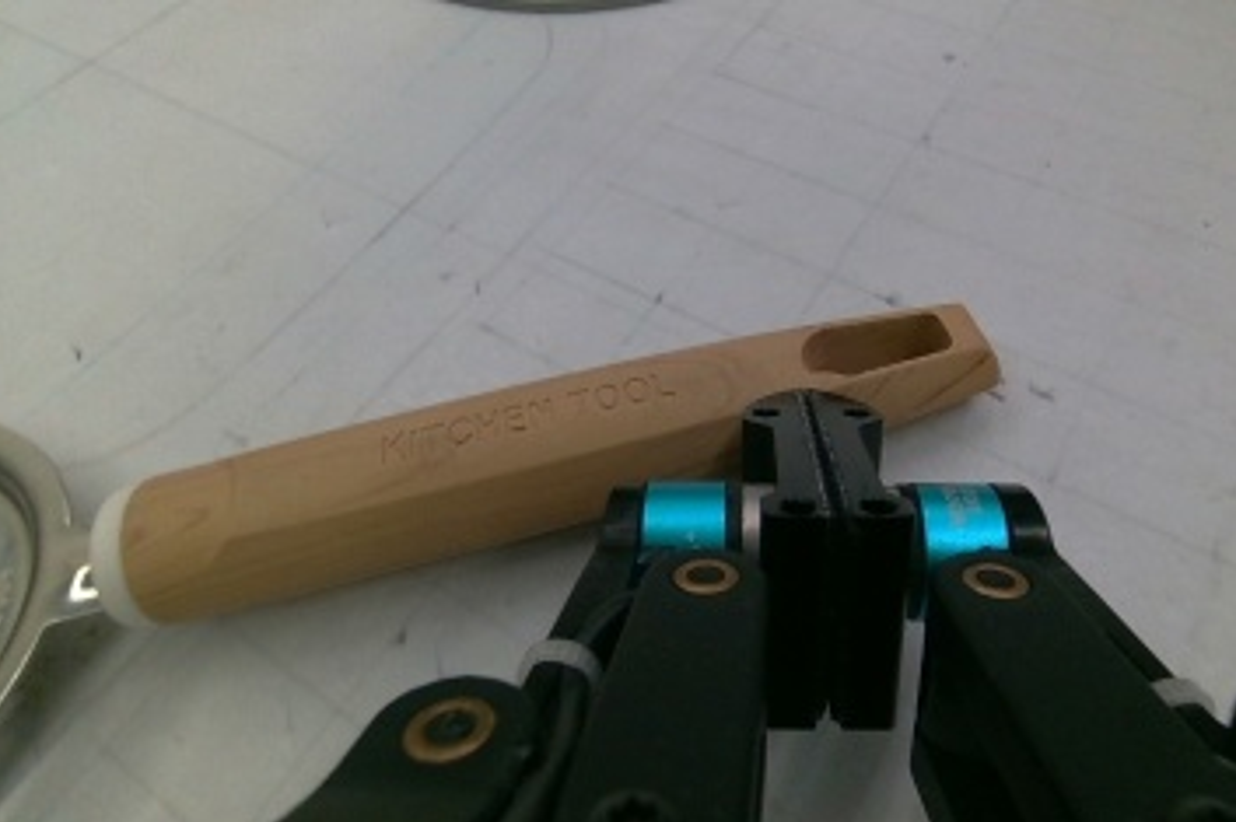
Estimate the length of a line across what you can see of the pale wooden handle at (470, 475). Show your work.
Real span ≈ 12.2 cm
Opposite edges: (91, 570), (988, 346)
Span in the image = sqrt((988 - 91)^2 + (570 - 346)^2) = 925 px
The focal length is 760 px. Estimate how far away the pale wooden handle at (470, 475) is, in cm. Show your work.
Distance from the camera = focal length * real span / span in the image = 760 * 12.2 / 925 = 10.0 cm
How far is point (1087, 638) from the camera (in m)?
0.061
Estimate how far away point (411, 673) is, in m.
0.103
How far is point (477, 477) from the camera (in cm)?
10.0
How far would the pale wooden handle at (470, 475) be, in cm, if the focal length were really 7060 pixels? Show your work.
Distance from the camera = focal length * real span / span in the image = 7060 * 12.2 / 925 = 93.1 cm
